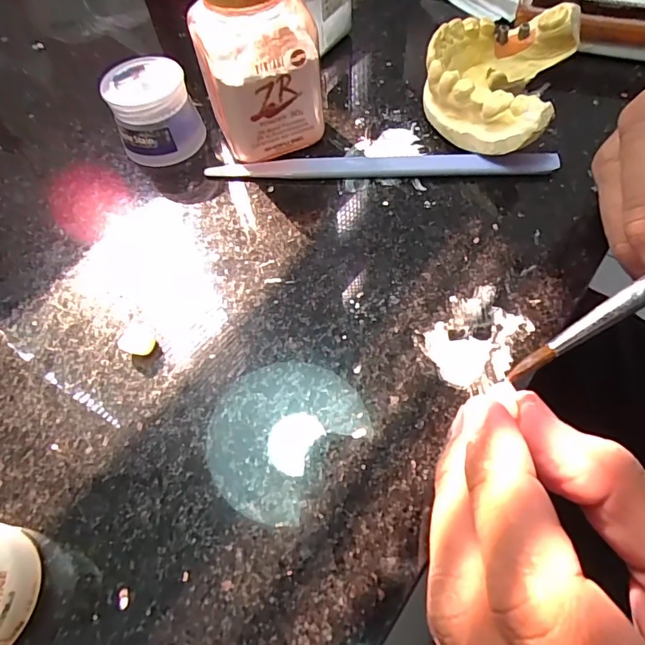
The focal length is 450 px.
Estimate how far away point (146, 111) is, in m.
0.175
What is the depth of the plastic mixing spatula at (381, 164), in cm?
18.2
